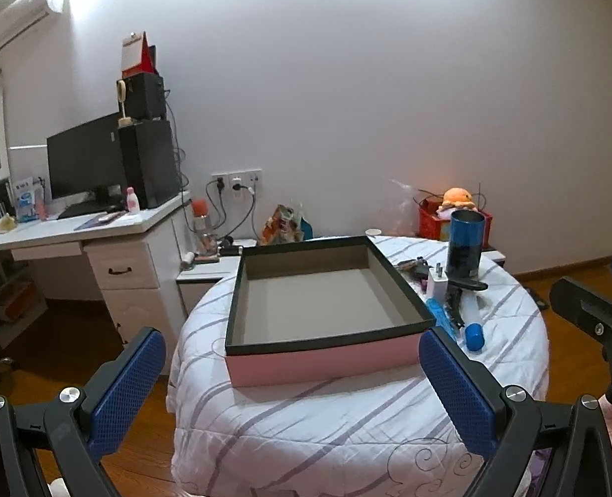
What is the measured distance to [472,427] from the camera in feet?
0.22

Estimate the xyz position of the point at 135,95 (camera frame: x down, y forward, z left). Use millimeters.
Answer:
(-622, 997, 686)

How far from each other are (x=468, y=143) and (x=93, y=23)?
2.14 meters

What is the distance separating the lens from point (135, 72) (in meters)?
0.98

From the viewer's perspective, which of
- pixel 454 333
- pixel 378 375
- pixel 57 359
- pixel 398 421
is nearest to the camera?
pixel 398 421

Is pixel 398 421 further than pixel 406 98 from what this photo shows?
No

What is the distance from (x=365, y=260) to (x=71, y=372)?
156.2 centimetres

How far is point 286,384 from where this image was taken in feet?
1.02

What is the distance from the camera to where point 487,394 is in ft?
0.22

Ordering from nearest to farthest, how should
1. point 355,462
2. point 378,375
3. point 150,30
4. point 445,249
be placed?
point 355,462 < point 378,375 < point 445,249 < point 150,30

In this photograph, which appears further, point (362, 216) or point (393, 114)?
point (362, 216)

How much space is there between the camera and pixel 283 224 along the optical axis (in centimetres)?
140.0

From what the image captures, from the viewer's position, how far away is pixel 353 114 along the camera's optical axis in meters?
1.31

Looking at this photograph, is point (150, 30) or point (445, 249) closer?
point (445, 249)

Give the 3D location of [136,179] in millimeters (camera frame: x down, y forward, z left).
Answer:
(-273, 1070, 671)

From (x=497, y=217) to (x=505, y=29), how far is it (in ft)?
3.63

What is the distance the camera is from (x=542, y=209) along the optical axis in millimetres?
1478

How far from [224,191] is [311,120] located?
0.53 meters

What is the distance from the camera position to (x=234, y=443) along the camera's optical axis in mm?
256

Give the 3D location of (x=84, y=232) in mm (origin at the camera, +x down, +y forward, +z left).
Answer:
(-56, 933, 826)

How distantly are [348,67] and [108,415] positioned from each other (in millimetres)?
1476

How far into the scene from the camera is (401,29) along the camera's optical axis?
1.15 meters

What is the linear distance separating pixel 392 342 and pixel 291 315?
0.566 feet
